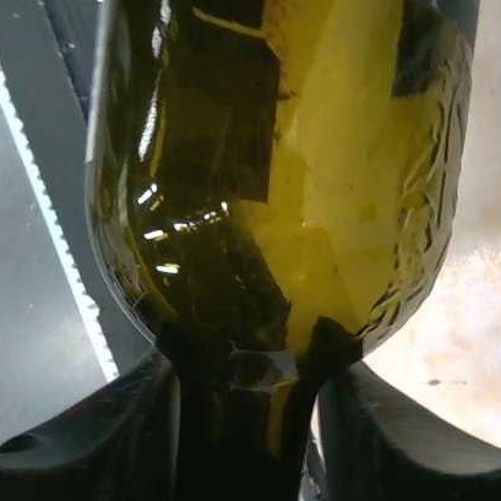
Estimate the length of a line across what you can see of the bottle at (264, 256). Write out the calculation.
Actual span ≈ 6.7 cm
Opposite edges: (95, 242), (438, 271)
Span in pixels = √((438 − 95)² + (271 − 242)²) = 344 px
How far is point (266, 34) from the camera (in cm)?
8.1
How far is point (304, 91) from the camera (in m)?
0.08
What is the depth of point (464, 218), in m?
0.27
